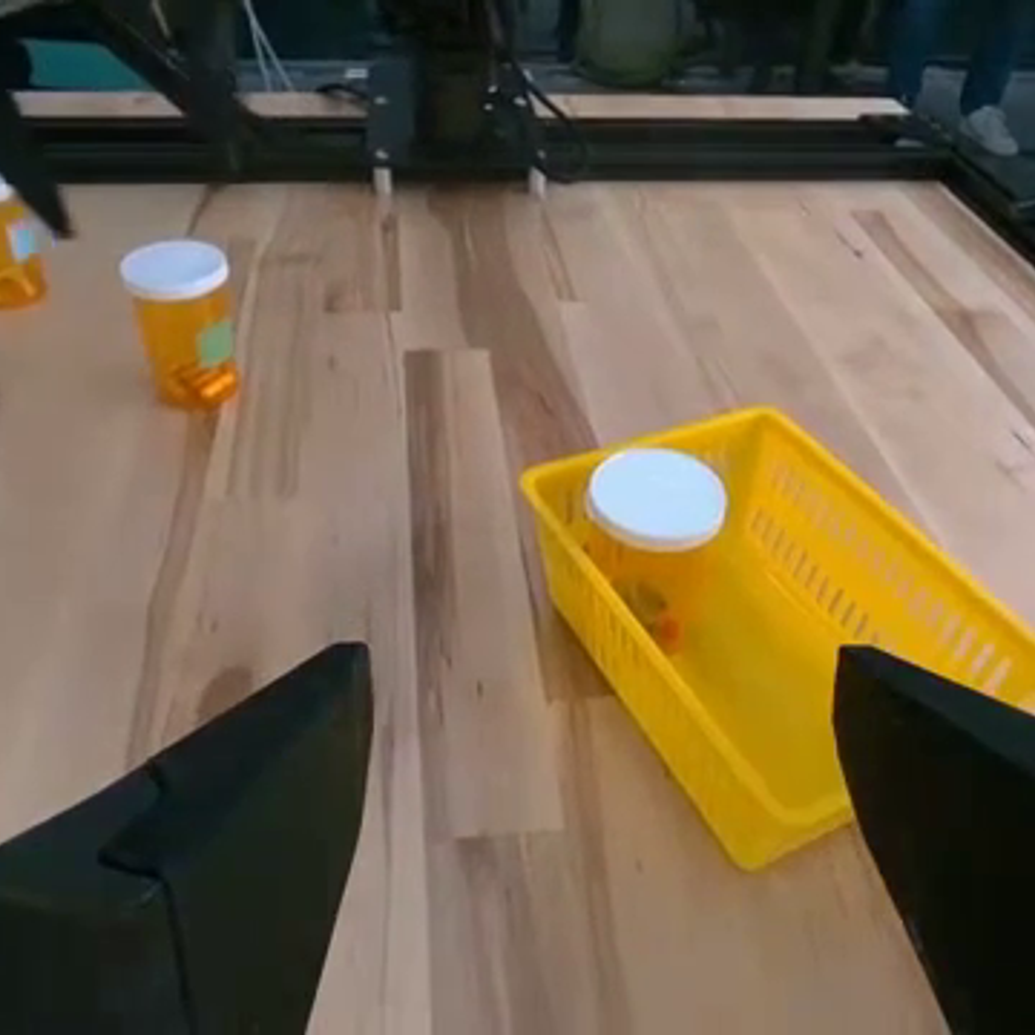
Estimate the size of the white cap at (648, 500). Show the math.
True span ≈ 4.5 cm
Edge pixels: (587, 500), (725, 500)
Span in the image = 725 − 587 = 138 px
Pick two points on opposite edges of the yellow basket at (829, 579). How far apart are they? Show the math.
True span ≈ 11.5 cm
Edge pixels: (621, 699), (892, 510)
Span in the image = √((892 − 621)² + (699 − 510)²) = 330 px
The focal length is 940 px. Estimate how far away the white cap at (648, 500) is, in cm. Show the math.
Depth = focal length × true span ÷ span in the image = 940 × 4.5 ÷ 138 = 30.7 cm
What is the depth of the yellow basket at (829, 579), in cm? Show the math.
Depth = focal length × true span ÷ span in the image = 940 × 11.5 ÷ 330 = 32.8 cm
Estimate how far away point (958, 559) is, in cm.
39.0
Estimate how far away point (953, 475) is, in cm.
43.2
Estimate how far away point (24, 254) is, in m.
0.496
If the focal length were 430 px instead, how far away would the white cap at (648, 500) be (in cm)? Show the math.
Depth = focal length × true span ÷ span in the image = 430 × 4.5 ÷ 138 = 14.0 cm
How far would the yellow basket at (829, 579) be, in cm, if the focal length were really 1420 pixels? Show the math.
Depth = focal length × true span ÷ span in the image = 1420 × 11.5 ÷ 330 = 49.5 cm
